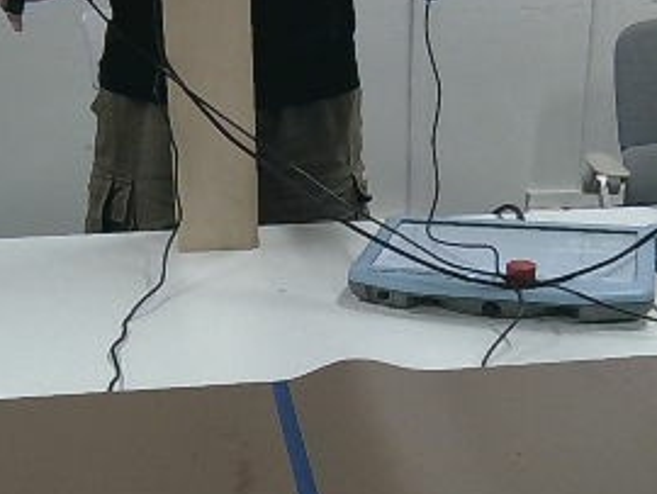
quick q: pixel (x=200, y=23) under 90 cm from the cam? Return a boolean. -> False
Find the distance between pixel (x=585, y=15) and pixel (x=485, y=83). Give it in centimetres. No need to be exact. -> 27 cm
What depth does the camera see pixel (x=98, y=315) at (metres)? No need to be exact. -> 1.11 m
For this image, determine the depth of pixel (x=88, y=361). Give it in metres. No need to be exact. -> 1.00 m
